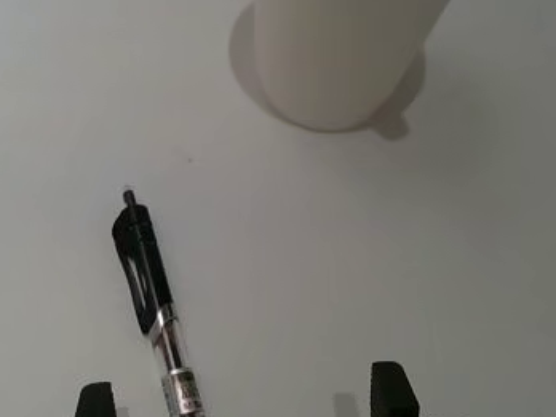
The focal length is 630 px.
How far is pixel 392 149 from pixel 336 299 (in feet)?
0.25

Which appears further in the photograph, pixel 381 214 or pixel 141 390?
pixel 381 214

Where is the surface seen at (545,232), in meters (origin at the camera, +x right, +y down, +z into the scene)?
(0.112, 0.010, 0.276)

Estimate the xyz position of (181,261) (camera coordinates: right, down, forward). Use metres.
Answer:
(-0.038, 0.020, 0.242)

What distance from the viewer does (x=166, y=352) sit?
0.22 metres

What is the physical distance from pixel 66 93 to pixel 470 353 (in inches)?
7.76

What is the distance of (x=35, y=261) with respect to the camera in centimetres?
23.3

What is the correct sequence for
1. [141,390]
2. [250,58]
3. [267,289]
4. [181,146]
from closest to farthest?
[141,390] → [267,289] → [181,146] → [250,58]

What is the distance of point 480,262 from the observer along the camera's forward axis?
0.27m

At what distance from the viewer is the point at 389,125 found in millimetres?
288

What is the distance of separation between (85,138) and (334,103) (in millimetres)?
105

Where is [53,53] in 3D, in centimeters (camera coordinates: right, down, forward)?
(-10.3, -7.1, 27.9)

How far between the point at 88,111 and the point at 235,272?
3.78 inches

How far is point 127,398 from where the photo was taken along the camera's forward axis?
0.22 meters

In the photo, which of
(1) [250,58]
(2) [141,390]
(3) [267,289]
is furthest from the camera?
(1) [250,58]

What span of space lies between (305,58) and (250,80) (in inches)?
2.23

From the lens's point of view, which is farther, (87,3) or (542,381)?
(87,3)

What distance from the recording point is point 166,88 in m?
0.28

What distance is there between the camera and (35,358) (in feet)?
0.71

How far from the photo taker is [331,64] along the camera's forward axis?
233mm

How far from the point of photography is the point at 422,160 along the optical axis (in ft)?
0.93

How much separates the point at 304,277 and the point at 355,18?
0.10 m

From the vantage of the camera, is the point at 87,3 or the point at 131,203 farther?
the point at 87,3
